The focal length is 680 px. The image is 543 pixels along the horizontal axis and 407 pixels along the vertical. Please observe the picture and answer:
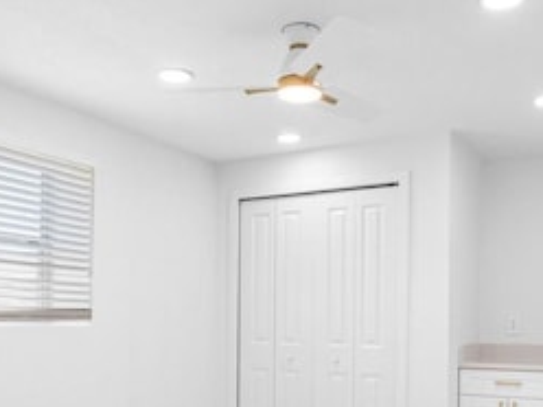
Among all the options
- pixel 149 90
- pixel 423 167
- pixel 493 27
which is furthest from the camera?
pixel 423 167

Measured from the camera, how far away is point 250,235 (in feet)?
16.7

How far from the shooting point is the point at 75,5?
2768mm

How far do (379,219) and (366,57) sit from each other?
1.59 metres

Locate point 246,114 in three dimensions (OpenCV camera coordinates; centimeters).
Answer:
(-14, -49, 406)

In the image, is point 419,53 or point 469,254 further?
point 469,254

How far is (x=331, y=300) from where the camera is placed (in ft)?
15.3

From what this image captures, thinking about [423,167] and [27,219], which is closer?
[27,219]

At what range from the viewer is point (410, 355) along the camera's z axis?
4.29 meters

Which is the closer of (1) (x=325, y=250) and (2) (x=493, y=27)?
(2) (x=493, y=27)

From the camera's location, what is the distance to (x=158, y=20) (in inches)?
113

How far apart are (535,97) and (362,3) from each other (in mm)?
1498

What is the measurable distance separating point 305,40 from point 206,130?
159cm

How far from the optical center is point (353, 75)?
3454 mm

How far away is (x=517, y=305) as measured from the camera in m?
4.96

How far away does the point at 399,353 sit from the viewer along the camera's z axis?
4.33 meters

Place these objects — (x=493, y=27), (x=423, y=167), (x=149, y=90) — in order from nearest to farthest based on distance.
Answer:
1. (x=493, y=27)
2. (x=149, y=90)
3. (x=423, y=167)

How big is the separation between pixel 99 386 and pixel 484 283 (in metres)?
2.93

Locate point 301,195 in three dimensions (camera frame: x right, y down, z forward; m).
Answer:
(0.22, -0.03, 4.91)

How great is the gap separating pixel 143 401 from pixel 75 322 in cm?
78

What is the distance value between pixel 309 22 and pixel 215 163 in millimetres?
2540

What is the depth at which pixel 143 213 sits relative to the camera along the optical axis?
4525 mm

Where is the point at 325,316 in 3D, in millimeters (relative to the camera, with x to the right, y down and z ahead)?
(380, 801, 4671)
